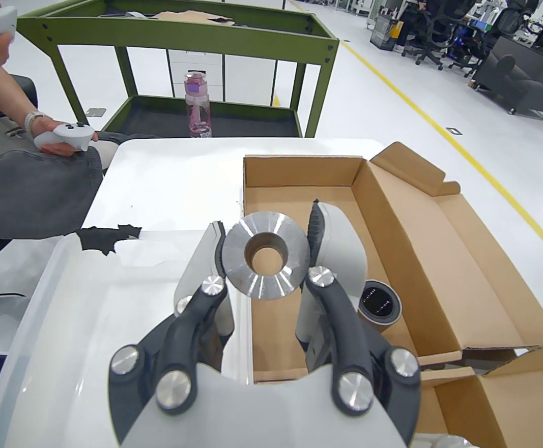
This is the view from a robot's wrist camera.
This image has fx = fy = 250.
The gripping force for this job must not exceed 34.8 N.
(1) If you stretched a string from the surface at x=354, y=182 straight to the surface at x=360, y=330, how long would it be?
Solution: 17 inches
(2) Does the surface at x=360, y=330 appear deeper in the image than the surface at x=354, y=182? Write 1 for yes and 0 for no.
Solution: 0
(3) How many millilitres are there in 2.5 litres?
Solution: There are 2,500 millilitres in 2.5 litres.
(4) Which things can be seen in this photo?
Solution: The photo shows a gripper holding a metal ring, cardboard boxes, a dark-faced cylinder, a pink bottle, a green table, a seated person and office chairs.
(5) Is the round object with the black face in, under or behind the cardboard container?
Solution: In
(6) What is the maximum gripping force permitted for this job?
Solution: The maximum permitted gripping force is 34.8 N.
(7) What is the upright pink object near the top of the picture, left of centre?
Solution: A drink bottle
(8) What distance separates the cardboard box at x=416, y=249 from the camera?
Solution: The camera is 12 inches from the cardboard box at x=416, y=249.
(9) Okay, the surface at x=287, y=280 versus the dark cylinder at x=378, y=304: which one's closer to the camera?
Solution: the surface at x=287, y=280
